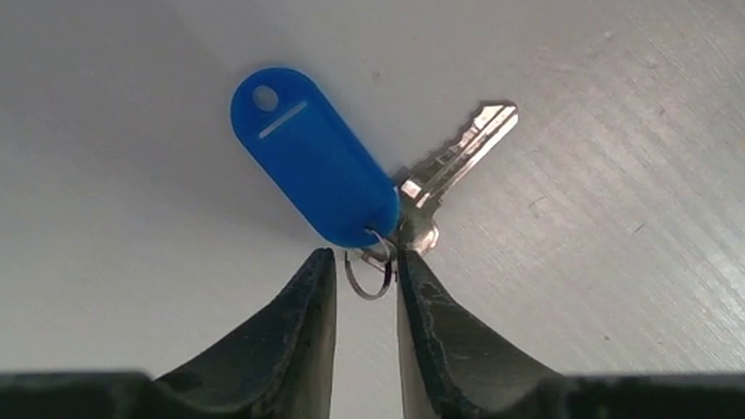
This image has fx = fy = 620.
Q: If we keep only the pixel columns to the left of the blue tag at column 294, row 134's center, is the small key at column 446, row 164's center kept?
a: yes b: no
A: b
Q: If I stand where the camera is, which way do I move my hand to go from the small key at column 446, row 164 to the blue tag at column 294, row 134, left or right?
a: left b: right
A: a
